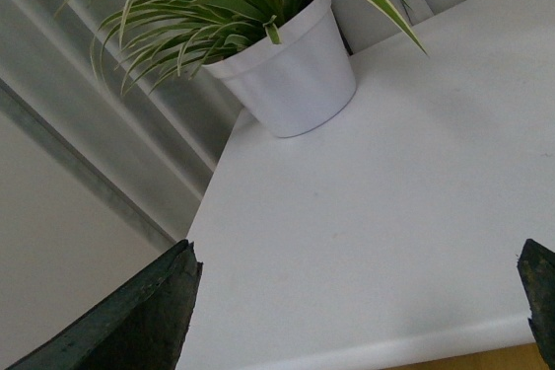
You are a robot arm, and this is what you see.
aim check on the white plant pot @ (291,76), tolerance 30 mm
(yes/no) no
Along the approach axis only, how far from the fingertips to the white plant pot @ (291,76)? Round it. 37 cm
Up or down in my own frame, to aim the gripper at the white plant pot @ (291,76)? down
